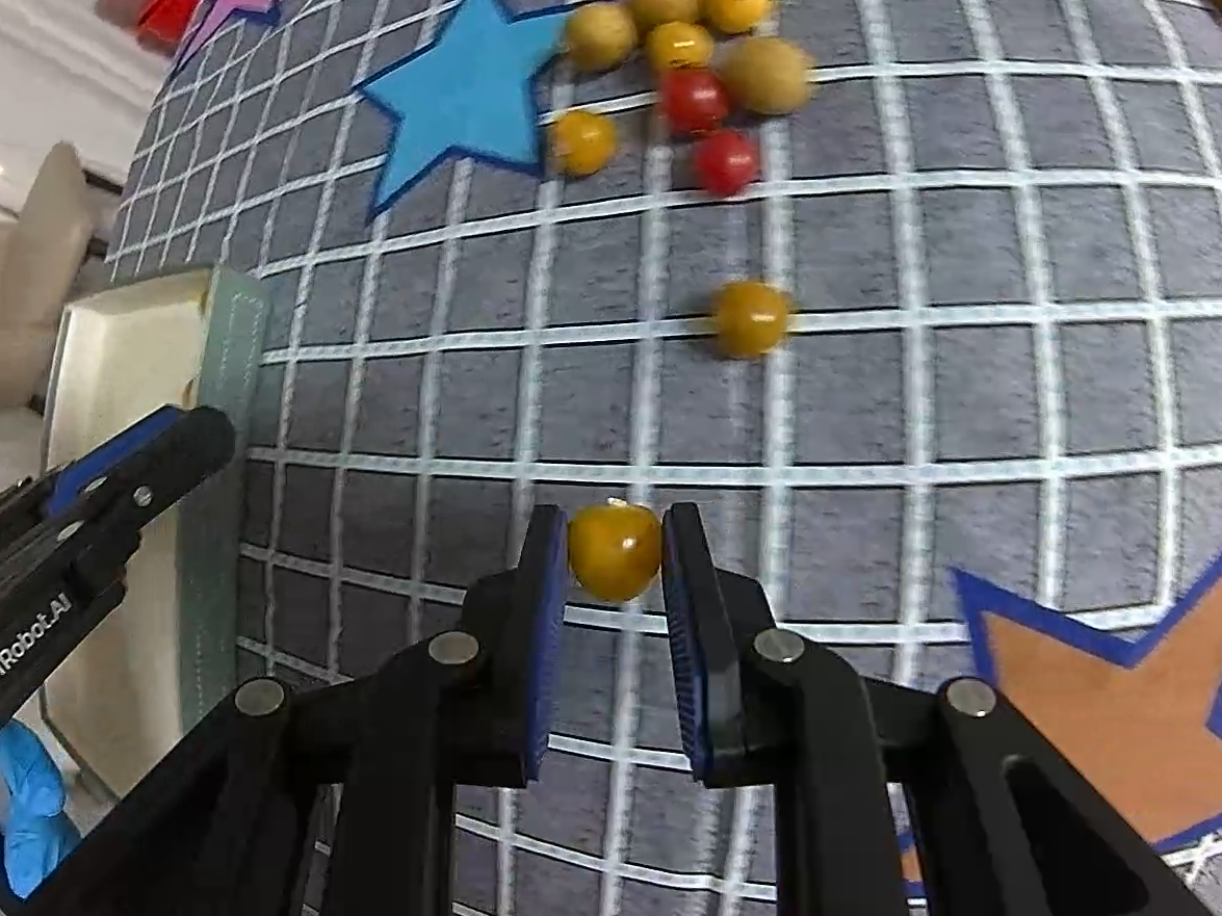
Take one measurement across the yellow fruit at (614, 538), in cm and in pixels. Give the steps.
Physical span ≈ 2.1 cm
Edge pixels: (614, 501), (614, 601)
Span in pixels = 601 − 501 = 100 px
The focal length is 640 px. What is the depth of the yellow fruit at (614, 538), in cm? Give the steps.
Distance = focal length × physical span / span in pixels = 640 × 2.1 / 100 = 13.4 cm
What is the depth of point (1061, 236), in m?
0.153
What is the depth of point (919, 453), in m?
0.158
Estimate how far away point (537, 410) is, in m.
0.204
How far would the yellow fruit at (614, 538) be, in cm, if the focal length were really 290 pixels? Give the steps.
Distance = focal length × physical span / span in pixels = 290 × 2.1 / 100 = 6.1 cm
